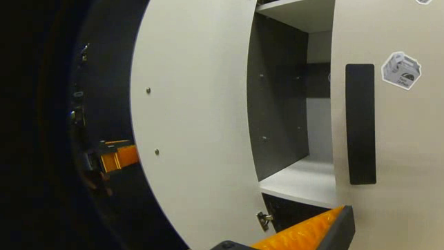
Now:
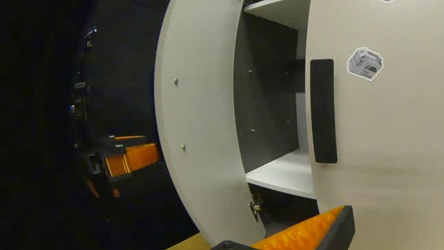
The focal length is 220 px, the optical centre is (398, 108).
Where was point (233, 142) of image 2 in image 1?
[246, 150]
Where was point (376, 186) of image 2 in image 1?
[408, 195]
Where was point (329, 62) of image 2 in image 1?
[369, 67]
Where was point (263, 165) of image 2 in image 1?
[273, 174]
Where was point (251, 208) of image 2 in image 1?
[259, 218]
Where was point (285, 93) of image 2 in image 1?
[295, 98]
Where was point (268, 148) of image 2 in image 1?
[277, 156]
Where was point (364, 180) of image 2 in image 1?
[396, 190]
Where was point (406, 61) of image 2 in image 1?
[442, 67]
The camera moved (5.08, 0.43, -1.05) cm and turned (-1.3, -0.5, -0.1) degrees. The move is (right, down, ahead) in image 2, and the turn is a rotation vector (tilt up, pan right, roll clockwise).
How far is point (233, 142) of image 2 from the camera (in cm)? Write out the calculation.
Match in image 1: (246, 150)
Lens distortion: too large to triangulate
Depth ≈ 38.7 cm
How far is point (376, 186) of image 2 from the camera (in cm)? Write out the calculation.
Match in image 1: (408, 195)
Lens distortion: too large to triangulate
Depth ≈ 32.0 cm
